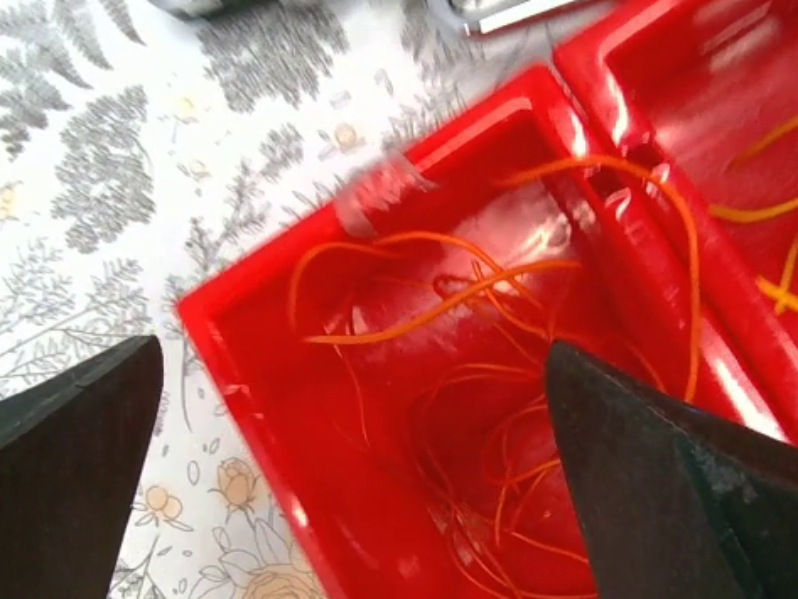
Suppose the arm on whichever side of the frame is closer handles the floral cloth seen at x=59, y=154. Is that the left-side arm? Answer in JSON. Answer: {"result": "yes"}
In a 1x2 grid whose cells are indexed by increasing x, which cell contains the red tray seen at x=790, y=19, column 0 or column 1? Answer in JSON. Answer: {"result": "column 1"}
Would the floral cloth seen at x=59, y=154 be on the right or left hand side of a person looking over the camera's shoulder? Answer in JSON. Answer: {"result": "left"}
